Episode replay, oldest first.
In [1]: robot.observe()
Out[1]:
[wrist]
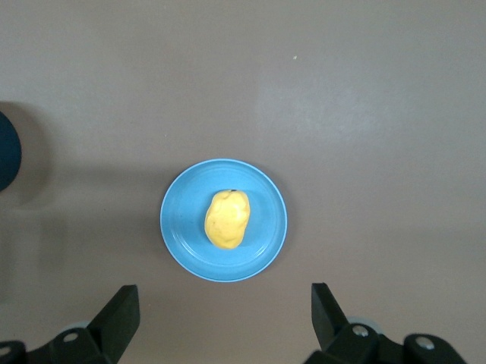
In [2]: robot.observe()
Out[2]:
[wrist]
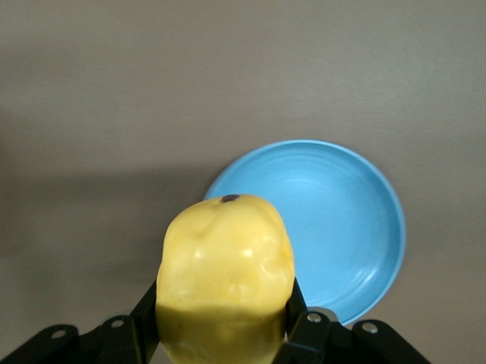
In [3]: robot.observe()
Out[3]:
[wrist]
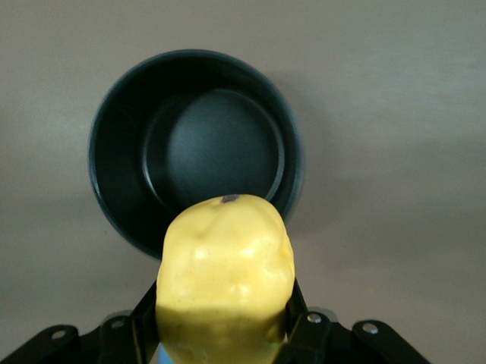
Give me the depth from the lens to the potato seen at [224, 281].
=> 0.121 meters.
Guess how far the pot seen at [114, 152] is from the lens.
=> 0.264 meters.
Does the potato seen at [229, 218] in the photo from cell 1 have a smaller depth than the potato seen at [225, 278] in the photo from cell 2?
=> No.
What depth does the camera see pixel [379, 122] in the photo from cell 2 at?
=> 0.278 meters.
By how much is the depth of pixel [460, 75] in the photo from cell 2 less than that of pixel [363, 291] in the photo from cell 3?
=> 0.047 meters.
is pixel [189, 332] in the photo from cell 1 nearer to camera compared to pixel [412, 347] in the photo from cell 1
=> No.
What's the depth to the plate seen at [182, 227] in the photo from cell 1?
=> 0.475 meters.
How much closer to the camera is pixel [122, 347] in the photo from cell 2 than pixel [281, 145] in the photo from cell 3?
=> 0.201 meters.
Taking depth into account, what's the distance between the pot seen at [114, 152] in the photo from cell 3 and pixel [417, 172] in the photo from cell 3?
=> 0.293 meters.
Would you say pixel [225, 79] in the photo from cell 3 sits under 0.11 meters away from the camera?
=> No.
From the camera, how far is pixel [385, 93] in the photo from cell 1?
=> 0.435 meters.
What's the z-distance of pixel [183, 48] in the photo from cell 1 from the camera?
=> 0.441 meters.
